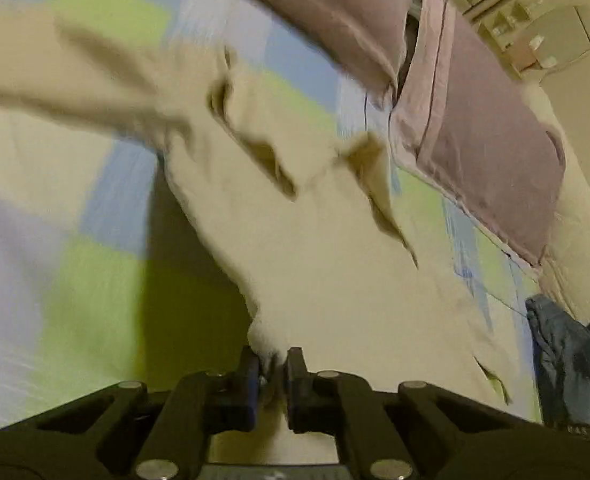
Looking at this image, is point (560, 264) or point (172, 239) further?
point (560, 264)

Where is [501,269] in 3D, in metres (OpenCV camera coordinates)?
(0.470, 0.059, 0.829)

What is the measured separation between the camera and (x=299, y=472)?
0.061 m

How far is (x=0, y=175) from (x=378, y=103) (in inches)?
24.67

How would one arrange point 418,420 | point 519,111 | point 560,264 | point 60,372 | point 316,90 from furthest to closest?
point 560,264 → point 519,111 → point 316,90 → point 60,372 → point 418,420

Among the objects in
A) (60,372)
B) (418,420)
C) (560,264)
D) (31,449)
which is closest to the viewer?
(31,449)

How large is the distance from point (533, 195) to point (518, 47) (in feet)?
3.754

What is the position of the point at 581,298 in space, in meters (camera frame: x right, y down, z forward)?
(0.828, 0.148, 0.936)

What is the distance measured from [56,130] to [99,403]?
27.9cm

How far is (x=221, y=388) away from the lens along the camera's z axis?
10.1 cm

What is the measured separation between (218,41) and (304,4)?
0.660 feet

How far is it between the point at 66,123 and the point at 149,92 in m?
0.080

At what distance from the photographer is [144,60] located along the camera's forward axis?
34.2cm

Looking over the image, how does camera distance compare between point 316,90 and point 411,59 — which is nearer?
point 316,90

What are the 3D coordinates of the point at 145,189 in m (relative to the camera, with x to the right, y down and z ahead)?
(-0.124, -0.043, 0.317)

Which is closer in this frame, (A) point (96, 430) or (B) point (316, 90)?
(A) point (96, 430)

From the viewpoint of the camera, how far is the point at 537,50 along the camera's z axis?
5.065ft

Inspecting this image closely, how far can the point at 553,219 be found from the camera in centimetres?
108.6

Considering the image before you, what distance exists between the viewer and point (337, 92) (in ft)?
2.008

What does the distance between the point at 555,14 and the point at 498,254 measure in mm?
1670

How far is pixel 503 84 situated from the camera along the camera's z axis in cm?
81.8

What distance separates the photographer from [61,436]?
0.204 ft

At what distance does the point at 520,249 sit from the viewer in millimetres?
976
